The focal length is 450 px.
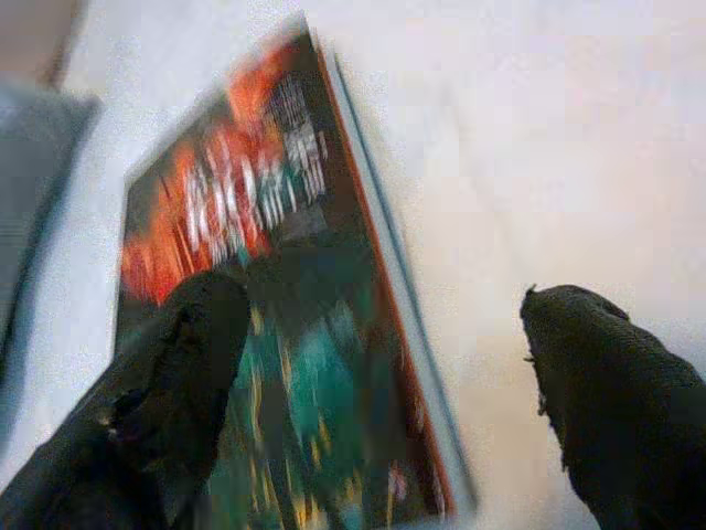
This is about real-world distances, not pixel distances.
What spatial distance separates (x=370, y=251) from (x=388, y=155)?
1.60 inches

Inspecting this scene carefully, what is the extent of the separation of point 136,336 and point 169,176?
19.4 cm

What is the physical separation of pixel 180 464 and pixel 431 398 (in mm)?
78

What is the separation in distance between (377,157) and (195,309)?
0.371 ft

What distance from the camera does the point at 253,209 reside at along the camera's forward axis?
19.2 cm

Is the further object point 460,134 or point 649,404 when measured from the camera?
point 460,134

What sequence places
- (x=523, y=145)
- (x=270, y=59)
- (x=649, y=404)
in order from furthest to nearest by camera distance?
(x=270, y=59)
(x=523, y=145)
(x=649, y=404)

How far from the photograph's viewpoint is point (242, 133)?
21.4 centimetres

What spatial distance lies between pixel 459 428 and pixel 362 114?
127 mm

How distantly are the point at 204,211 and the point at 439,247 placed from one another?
0.402ft

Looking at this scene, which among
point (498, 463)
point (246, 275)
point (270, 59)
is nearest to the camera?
point (498, 463)

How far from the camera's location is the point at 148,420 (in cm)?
6.1

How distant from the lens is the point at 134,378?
6.2cm

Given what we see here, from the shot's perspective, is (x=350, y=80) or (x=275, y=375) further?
(x=350, y=80)

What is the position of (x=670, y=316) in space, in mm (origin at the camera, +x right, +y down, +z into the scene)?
(74, 13, 104)

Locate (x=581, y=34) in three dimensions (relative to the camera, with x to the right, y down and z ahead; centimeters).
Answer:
(7.4, -7.3, 14.4)

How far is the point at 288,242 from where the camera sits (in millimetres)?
174

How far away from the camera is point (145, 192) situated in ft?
0.83

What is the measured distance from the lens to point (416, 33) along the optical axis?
0.620ft

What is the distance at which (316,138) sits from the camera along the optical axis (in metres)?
0.19

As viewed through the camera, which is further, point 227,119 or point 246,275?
point 227,119

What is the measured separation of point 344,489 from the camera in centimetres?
13.1

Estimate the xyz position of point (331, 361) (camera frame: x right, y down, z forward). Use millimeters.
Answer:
(-8, 34, 147)
